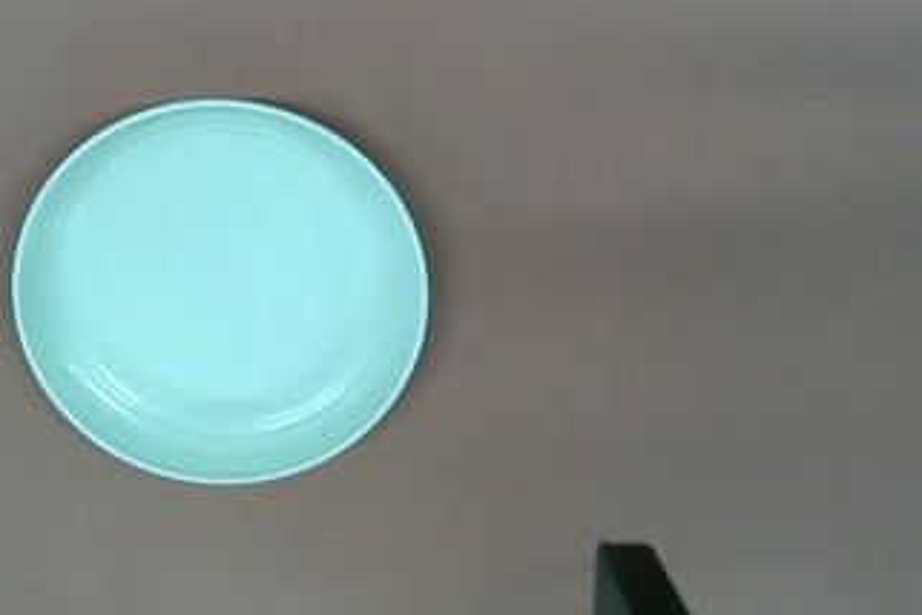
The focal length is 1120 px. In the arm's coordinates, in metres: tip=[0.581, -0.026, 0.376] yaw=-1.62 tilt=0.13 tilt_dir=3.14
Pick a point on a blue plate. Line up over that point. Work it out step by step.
Blue plate: pixel (219, 271)
Where the gripper would land: (314, 92)
Gap right in the image ≈ -0.049 m
Gap up in the image ≈ -0.090 m
Image right, in the arm's axes = (cos(yaw), sin(yaw)) = (cos(-1.62), sin(-1.62)) = (-0.049, -0.999)
Image up, in the arm's axes = (-sin(yaw), cos(yaw)) = (0.999, -0.049)
Move = gap right * image right + gap up * image up = -0.049 * (-0.049, -0.999) + (-0.090) * (0.999, -0.049) = (-0.088, 0.053) m
New position = tip + move = (0.581, -0.026) + (-0.088, 0.053) = (0.493, 0.027) m
Length of the move = sqrt((-0.088)^2 + 0.053^2) = 0.103 m
Lined up before moving (within 0.02 m)? 0.103 >= 0.02, so no
